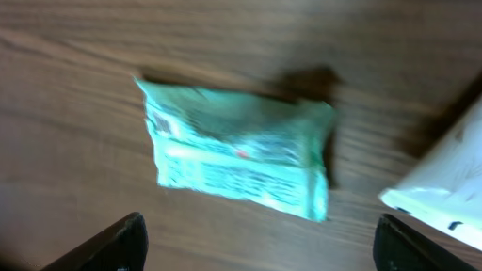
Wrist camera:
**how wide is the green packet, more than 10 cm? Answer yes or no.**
no

